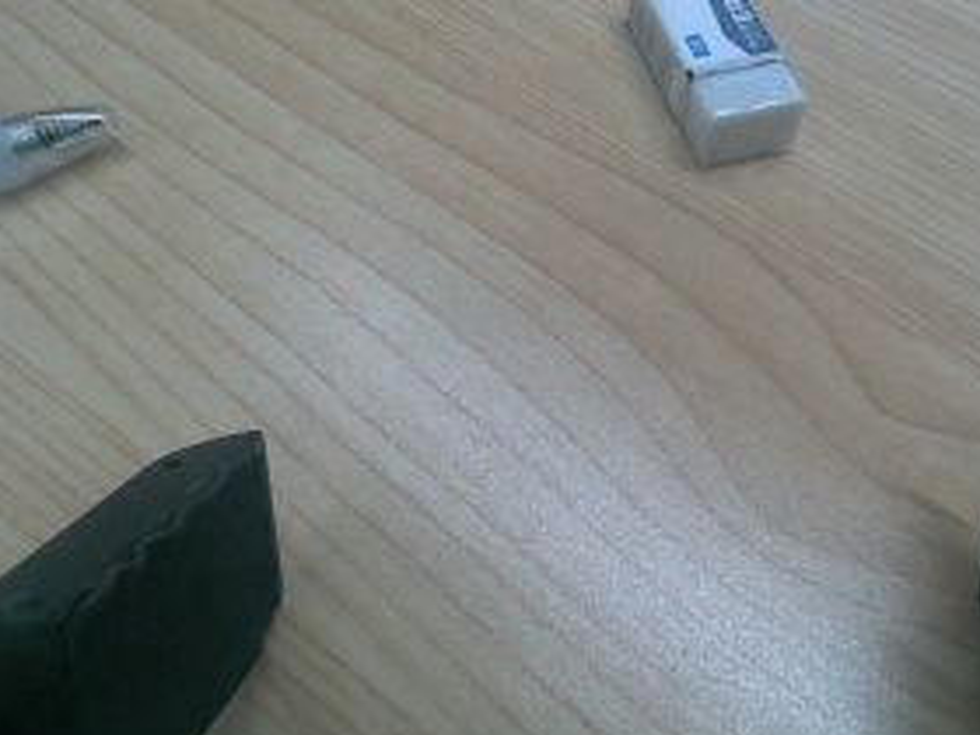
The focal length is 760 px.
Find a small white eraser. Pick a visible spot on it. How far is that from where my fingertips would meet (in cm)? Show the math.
Where the fingertips would meet: at (622, 463), depth ≈ 11.2 cm
Small white eraser: at (729, 92), depth ≈ 12.5 cm
Ahead = object depth − fingertip depth = 12.5 − 11.2 = 1.3 cm
Right of the fingertips ≈ 1.9 cm
Down from the fingertips ≈ -6.0 cm
Distance = √(ahead² + right² + down²) = √(1.3² + 1.9² + (-6.0)²) = 6.4 cm
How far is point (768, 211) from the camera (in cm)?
12.7
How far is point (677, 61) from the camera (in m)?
0.129
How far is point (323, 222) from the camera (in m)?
0.126
